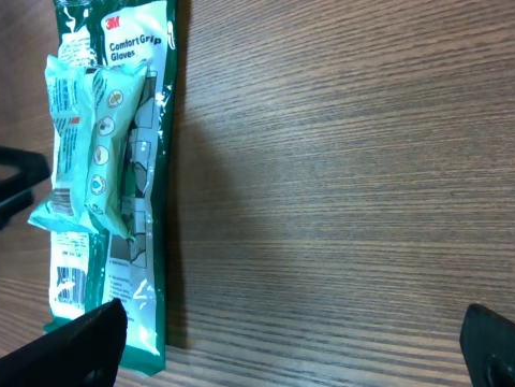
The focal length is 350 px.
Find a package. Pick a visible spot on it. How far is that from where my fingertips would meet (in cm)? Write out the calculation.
Where the fingertips would meet: pixel (292, 320), depth ≈ 9.5 cm
Package: pixel (93, 92), depth ≈ 23.0 cm
Forward = object depth − fingertip depth = 23.0 − 9.5 = 13.5 cm
Right of the fingertips ≈ -13.3 cm
Down from the fingertips ≈ -10.1 cm
Distance = √(forward² + right² + down²) = √(13.5² + (-13.3)² + (-10.1)²) = 21.5 cm
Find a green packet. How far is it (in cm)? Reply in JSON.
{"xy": [117, 32], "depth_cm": 24.6}
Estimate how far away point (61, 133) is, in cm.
23.4
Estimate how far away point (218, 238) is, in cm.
22.7
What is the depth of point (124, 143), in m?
0.235
